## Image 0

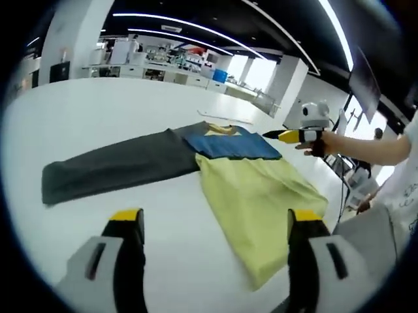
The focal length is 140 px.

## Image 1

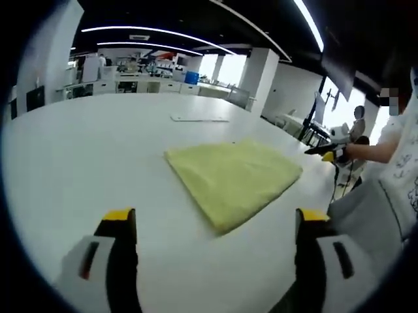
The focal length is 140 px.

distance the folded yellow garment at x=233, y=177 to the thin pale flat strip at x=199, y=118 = 38.9 centimetres
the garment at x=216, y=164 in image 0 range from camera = 28.1 centimetres
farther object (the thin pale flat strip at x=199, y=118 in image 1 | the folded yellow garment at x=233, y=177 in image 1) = The thin pale flat strip
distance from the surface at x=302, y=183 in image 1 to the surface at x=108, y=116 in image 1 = 73.0 centimetres
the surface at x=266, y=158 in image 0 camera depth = 39.3 centimetres
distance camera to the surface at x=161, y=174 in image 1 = 25.2 centimetres
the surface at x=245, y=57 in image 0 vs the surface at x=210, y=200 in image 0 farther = The surface at x=245, y=57 in image 0
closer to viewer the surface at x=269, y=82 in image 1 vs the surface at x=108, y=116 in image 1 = The surface at x=108, y=116 in image 1
